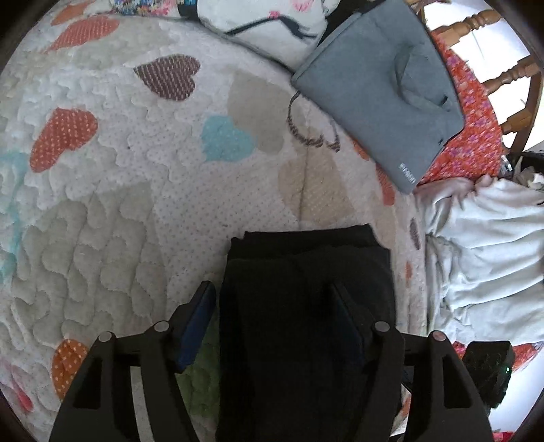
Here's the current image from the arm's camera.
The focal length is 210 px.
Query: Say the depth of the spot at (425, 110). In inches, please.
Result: 11.3 inches.
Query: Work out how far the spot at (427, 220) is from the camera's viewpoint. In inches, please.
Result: 20.0 inches.
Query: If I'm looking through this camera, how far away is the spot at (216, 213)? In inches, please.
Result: 5.9 inches.
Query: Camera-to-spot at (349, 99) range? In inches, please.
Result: 10.8 inches.
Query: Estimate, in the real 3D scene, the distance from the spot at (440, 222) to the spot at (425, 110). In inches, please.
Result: 13.7 inches.
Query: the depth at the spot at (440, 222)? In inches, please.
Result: 18.6 inches.
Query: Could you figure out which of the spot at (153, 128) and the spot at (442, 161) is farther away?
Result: The spot at (442, 161).
